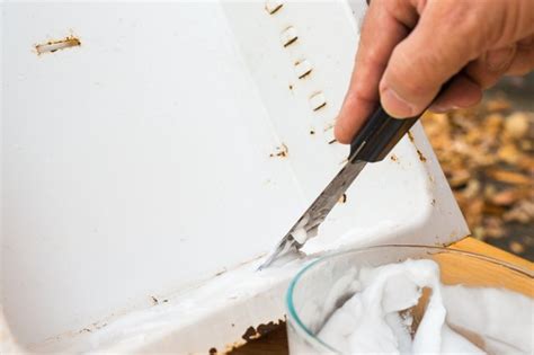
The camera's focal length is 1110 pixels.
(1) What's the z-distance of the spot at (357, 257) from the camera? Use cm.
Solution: 47.7 cm
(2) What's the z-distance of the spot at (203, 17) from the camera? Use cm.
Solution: 61.8 cm
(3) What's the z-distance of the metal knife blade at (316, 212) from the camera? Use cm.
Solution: 51.9 cm
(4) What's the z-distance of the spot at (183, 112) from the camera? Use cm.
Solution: 58.7 cm
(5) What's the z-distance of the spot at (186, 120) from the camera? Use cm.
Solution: 58.6 cm
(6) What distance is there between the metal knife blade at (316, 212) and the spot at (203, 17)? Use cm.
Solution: 15.6 cm
